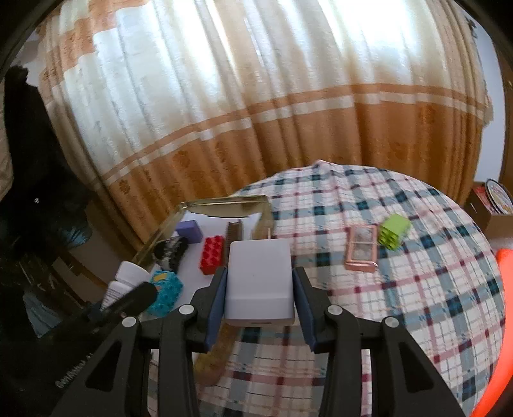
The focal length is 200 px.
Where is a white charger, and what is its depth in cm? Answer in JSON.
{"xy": [259, 297], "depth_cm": 10.0}
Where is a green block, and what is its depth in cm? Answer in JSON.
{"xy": [394, 227], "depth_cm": 21.6}
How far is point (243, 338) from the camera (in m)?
0.197
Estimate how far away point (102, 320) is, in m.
0.078
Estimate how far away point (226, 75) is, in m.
0.462
